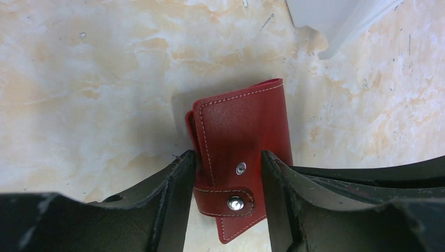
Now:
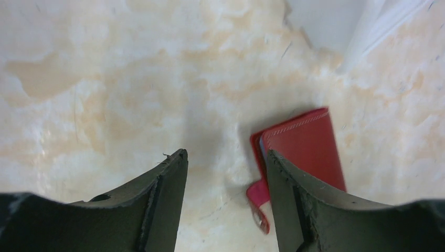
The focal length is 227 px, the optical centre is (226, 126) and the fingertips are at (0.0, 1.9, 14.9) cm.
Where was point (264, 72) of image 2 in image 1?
[239, 43]
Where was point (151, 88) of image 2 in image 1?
[84, 40]
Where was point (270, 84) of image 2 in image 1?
[244, 60]
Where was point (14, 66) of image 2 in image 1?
out of view
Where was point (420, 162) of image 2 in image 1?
[367, 158]
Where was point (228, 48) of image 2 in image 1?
[198, 3]
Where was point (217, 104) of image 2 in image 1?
[178, 77]
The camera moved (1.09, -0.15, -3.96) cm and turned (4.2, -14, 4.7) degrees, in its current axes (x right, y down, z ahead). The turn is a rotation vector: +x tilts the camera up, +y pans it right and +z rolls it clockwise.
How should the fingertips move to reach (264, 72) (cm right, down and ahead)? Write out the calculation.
Same point in image 1: (239, 43)
Lens distortion: small
With the camera's turn undone = (239, 43) rotated by (-4.2, 14, -4.7) degrees = (289, 55)
Parallax in x = 289 - 264 = 25 px
Pixels from centre = 289 - 226 = 63 px
Depth = (focal length * move right - pixels from centre * move ahead) / parallax = (227 * 1.09 - 63 * (-3.96)) / 25 = (247.43 - (-249.48)) / 25 = 496.91 / 25 = 19.9 cm
Right of the camera = (x - centre x) * depth / focal length = (264 - 226) * 19.9 / 227 = 3.3 cm
Down from the camera = (y - centre y) * depth / focal length = (72 - 126) * 19.9 / 227 = -4.7 cm
Offset = (right, down, depth) - fingertips = (3.3, -4.7, 19.9) - (0.0, 1.9, 14.9) = (3.3, -6.6, 5.0) cm
Would the fingertips close on that exact spot? no
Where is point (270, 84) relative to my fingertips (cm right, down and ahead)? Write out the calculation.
Same point in image 1: (244, 60)
Lens distortion: small
With the camera's turn undone = (244, 60) rotated by (-4.2, 14, -4.7) degrees = (296, 71)
Parallax in x = 296 - 270 = 26 px
Pixels from centre = 296 - 226 = 70 px
Depth = (focal length * move right - pixels from centre * move ahead) / parallax = (227 * 1.09 - 70 * (-3.96)) / 26 = (247.43 - (-277.2)) / 26 = 524.63 / 26 = 20.2 cm
Right of the camera = (x - centre x) * depth / focal length = (270 - 226) * 20.2 / 227 = 3.9 cm
Down from the camera = (y - centre y) * depth / focal length = (84 - 126) * 20.2 / 227 = -3.7 cm
Offset = (right, down, depth) - fingertips = (3.9, -3.7, 20.2) - (0.0, 1.9, 14.9) = (3.9, -5.6, 5.3) cm
Would the fingertips close on that exact spot? no
